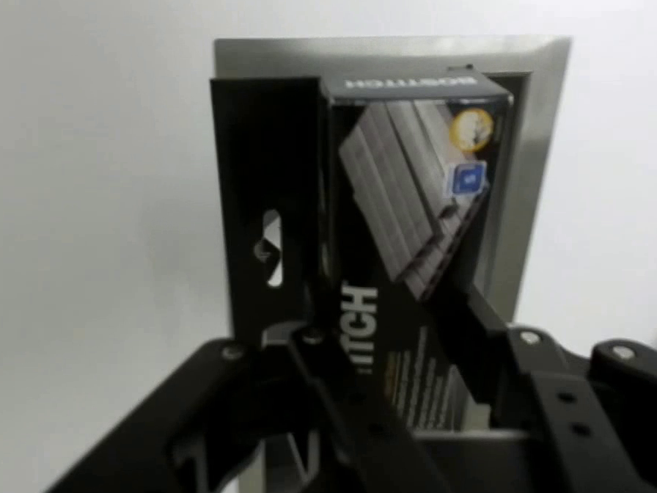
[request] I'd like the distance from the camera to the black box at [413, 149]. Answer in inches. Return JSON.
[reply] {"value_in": 5.0}
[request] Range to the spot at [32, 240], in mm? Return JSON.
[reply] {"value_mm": 286}
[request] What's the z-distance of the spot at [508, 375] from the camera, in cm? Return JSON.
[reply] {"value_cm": 12.0}
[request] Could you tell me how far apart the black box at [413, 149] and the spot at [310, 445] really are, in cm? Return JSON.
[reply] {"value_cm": 7.0}
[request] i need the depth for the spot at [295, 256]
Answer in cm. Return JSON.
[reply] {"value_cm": 17.0}
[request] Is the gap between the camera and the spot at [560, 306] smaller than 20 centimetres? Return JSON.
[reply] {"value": false}
